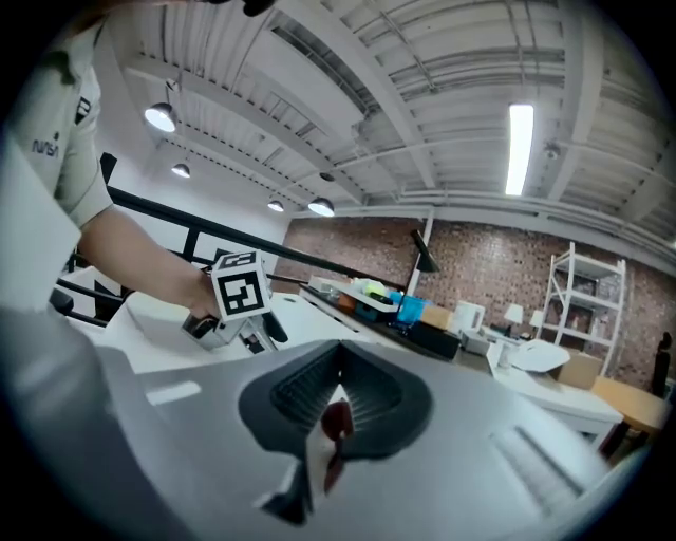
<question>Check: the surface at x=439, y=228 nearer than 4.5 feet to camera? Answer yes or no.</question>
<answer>No.</answer>
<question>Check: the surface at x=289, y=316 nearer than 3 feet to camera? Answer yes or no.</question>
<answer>Yes.</answer>
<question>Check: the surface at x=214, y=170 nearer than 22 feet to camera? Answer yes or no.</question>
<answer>Yes.</answer>
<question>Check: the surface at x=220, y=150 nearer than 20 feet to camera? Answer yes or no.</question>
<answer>Yes.</answer>
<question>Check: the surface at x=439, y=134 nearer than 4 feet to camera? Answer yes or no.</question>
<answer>No.</answer>
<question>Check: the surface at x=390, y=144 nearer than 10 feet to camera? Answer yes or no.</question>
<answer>Yes.</answer>
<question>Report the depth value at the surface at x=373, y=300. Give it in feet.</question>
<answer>2.5 feet.</answer>
